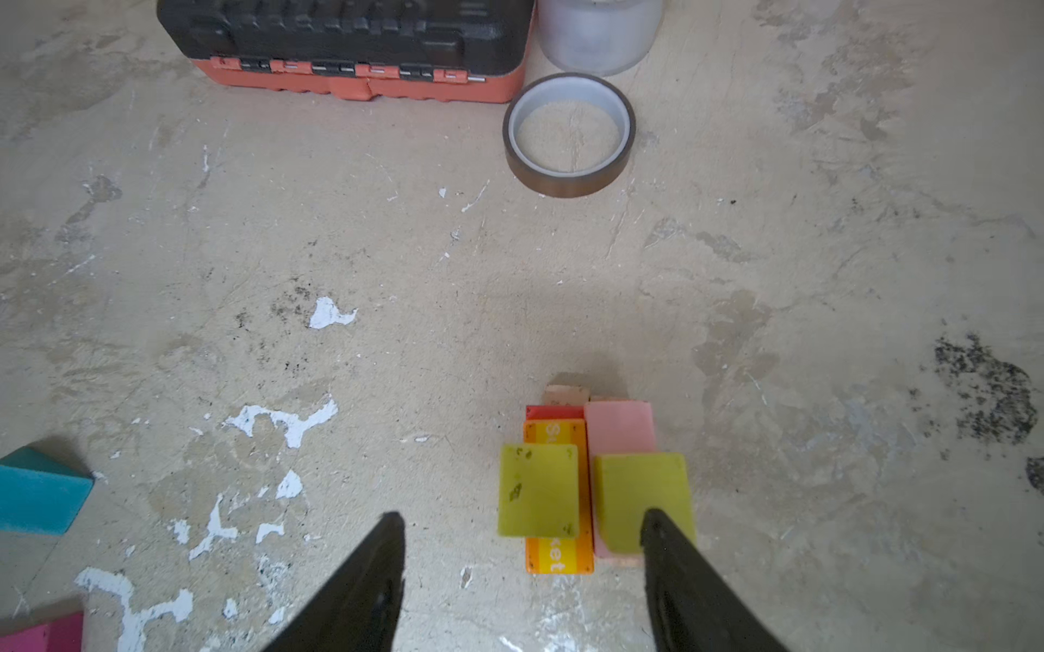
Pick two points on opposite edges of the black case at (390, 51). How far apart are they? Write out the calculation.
Real size ≈ 26.2 cm
Opposite edges: (181, 51), (528, 51)
Size in the image = 528 - 181 = 347 px
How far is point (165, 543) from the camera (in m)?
0.205
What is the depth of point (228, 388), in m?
0.230
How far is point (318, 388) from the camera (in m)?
0.226
